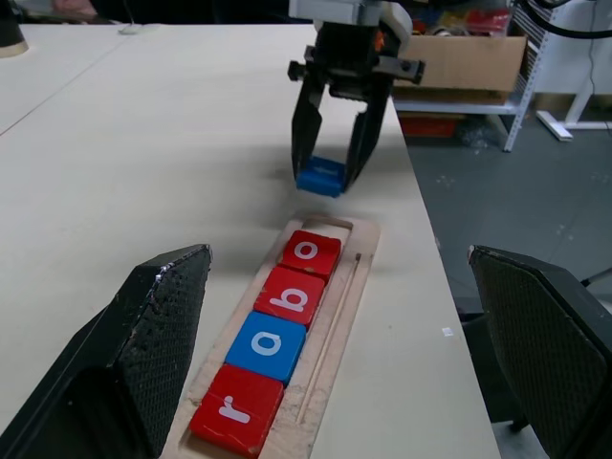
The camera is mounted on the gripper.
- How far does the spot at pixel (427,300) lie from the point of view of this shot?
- 0.214 m
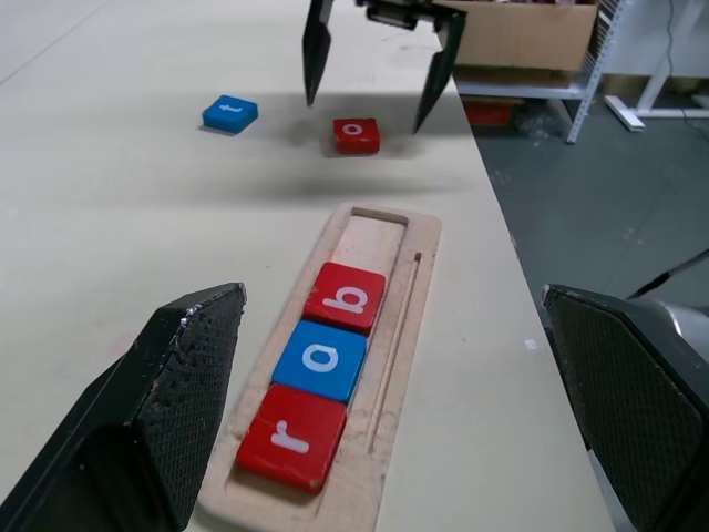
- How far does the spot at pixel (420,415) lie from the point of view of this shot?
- 0.170 m
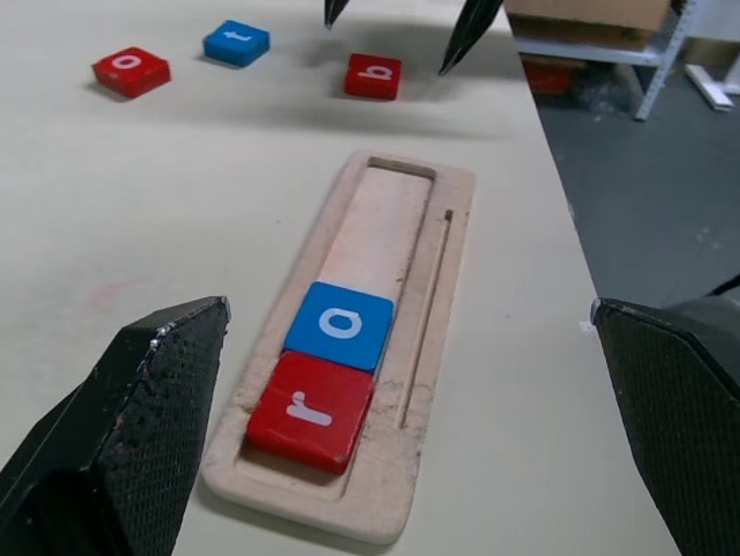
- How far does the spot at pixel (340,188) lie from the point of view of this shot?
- 0.239 m
